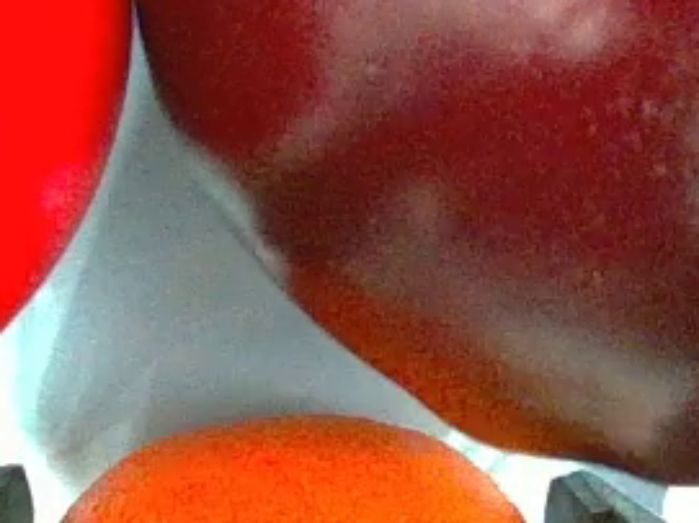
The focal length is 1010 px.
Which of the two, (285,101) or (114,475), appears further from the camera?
(114,475)

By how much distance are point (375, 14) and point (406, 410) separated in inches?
3.41

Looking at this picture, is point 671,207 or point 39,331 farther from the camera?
point 39,331

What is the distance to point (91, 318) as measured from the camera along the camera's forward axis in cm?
14.1

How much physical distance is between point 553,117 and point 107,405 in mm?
90

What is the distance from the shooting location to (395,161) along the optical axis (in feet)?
0.290

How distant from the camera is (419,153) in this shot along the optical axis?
0.087 metres

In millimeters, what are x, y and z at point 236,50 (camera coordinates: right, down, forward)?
(-10, -18, 90)

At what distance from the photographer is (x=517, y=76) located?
82 mm

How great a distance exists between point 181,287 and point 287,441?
0.029 metres

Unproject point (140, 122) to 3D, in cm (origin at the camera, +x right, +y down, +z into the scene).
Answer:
(-2.7, -1.8, 13.1)

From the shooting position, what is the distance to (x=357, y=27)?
8.5 centimetres

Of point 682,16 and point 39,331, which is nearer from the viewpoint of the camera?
point 682,16

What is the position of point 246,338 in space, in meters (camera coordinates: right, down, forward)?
(-0.015, 0.011, 0.147)

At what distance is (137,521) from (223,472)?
0.47 inches

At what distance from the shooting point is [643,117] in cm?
8.1

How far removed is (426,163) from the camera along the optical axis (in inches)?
3.44

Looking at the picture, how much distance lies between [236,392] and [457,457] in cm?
3.7

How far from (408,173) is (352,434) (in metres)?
0.050

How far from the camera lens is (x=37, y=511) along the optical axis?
154 mm

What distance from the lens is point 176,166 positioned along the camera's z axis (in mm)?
134
